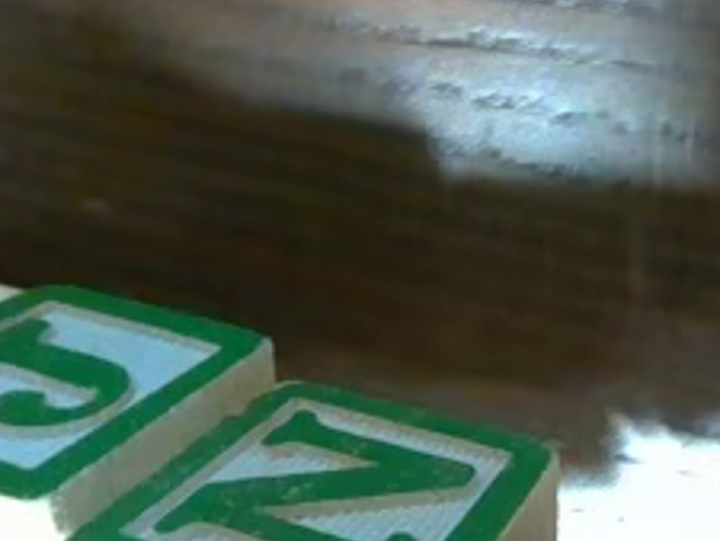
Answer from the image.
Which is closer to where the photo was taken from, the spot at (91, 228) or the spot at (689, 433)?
the spot at (689, 433)
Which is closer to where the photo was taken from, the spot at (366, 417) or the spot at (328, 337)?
the spot at (366, 417)
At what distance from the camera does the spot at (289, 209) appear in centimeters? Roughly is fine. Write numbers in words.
eleven centimetres
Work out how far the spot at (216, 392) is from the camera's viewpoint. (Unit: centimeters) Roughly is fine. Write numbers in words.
ten centimetres
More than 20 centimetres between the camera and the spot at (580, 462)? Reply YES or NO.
NO
